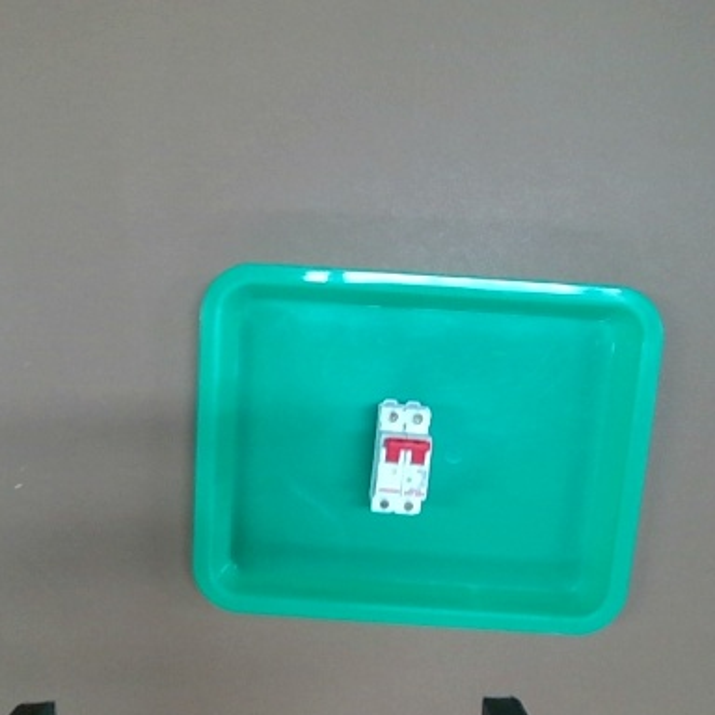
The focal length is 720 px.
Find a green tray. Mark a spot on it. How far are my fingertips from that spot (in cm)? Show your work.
Where the fingertips would meet: at (269, 712), depth ≈ 16.4 cm
Green tray: at (533, 373), depth ≈ 54.3 cm
Forward = object depth − fingertip depth = 54.3 − 16.4 = 37.9 cm
Right of the fingertips ≈ 17.4 cm
Down from the fingertips ≈ -11.7 cm
Total distance = √(forward² + right² + down²) = √(37.9² + 17.4² + (-11.7)²) = 43.3 cm
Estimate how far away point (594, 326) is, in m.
0.535
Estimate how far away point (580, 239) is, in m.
0.525
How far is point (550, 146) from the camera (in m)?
0.514
